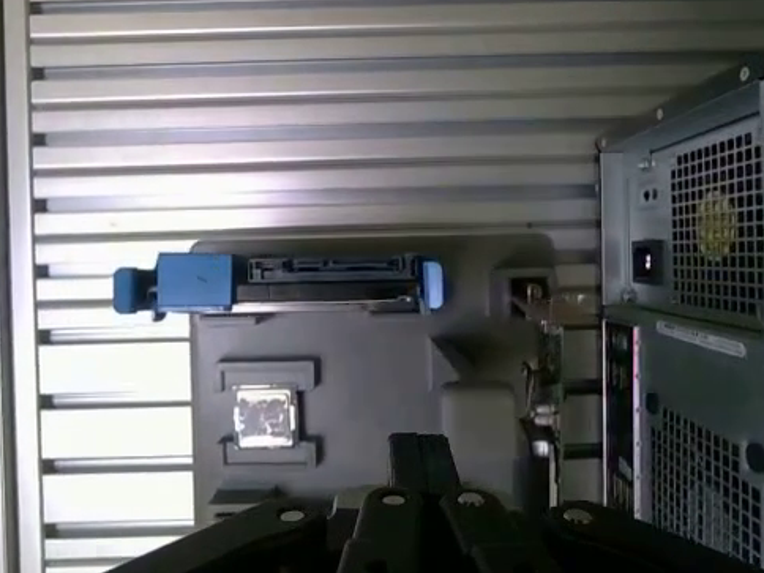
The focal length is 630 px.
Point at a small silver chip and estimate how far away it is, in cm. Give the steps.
Location: (264, 411)
Opposite edges: (234, 417), (295, 417)
Apparent span = 295 - 234 = 61 px
Actual span: about 3.5 cm
Depth = focal length * actual span / apparent span = 630 * 3.5 / 61 = 36.1 cm
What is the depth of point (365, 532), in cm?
9.8
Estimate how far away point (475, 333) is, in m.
0.368
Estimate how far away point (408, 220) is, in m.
0.375
